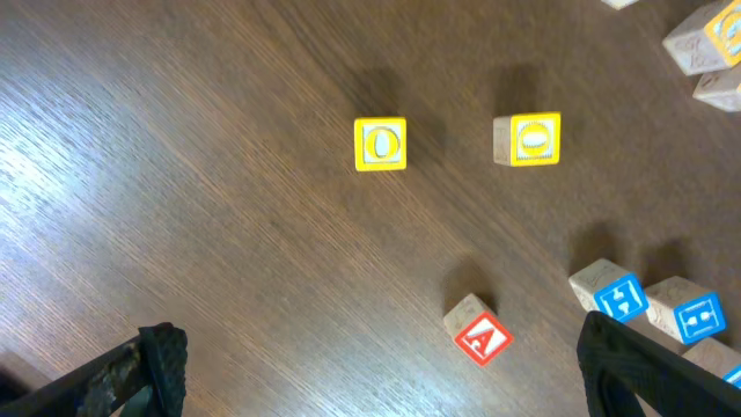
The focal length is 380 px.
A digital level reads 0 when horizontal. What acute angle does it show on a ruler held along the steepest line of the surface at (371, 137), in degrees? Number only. 4
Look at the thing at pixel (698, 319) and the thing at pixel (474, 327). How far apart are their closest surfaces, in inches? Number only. 4.3
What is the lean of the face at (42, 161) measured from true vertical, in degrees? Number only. 90
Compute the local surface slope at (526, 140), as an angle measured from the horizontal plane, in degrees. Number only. 1
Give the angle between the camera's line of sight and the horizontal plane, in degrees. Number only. 79
